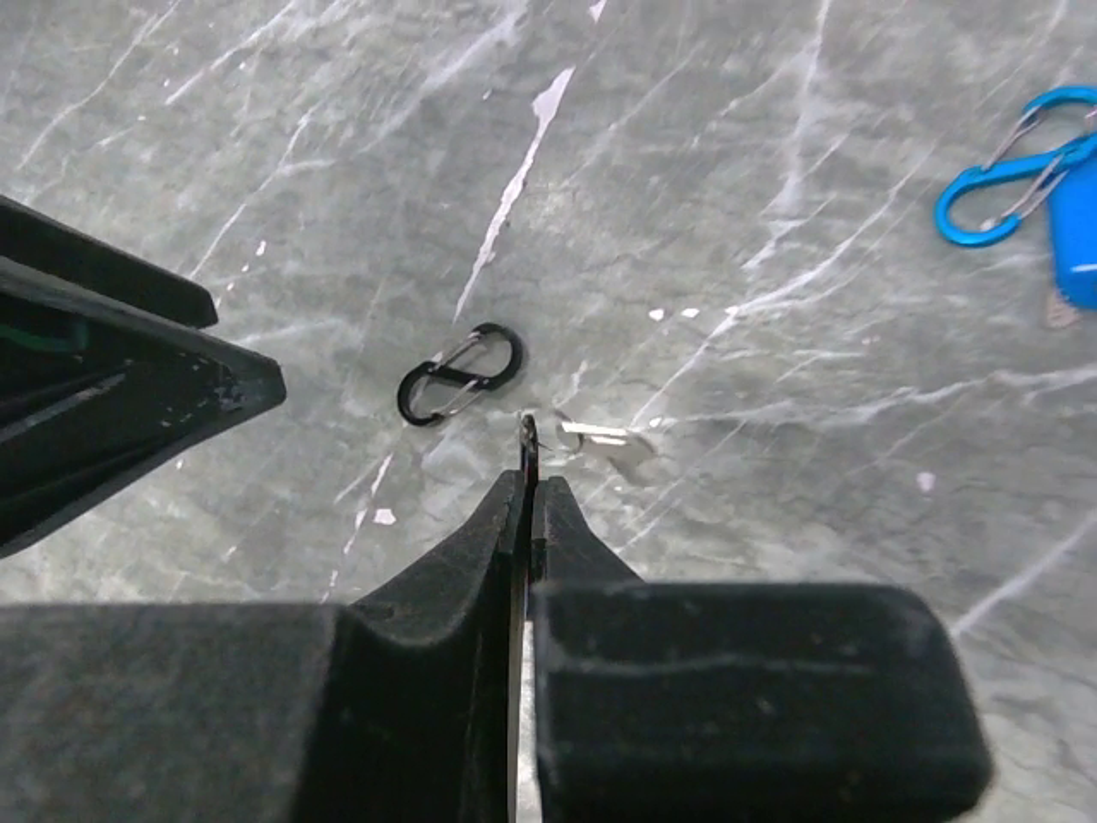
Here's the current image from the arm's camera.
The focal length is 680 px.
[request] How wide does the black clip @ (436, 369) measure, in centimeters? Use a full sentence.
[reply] The real width of the black clip @ (436, 369) is roughly 2.0 centimeters.
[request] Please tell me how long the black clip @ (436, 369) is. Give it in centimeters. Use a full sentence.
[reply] Taking its longest dimension, the black clip @ (436, 369) measures about 5.2 centimeters.
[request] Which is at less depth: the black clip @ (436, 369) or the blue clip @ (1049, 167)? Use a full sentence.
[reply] Measured from the camera, the closer of the black clip @ (436, 369) and the blue clip @ (1049, 167) is the blue clip.
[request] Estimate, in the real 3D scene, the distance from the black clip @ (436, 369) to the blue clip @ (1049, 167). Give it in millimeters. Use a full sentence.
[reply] Going straight from the black clip @ (436, 369) to the blue clip @ (1049, 167) covers 195 millimeters.
